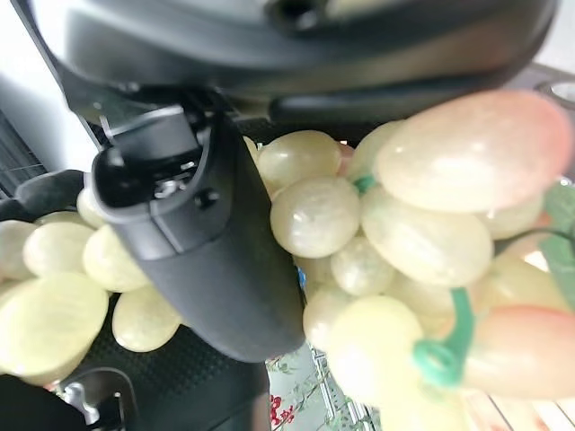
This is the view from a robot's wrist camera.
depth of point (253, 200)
6.4 centimeters
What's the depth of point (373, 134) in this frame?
7.9 centimeters
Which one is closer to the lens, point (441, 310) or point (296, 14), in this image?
Point (296, 14)
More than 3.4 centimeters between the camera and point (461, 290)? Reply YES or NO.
YES
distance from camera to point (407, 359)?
6.5 centimeters
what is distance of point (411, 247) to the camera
6.2 centimeters
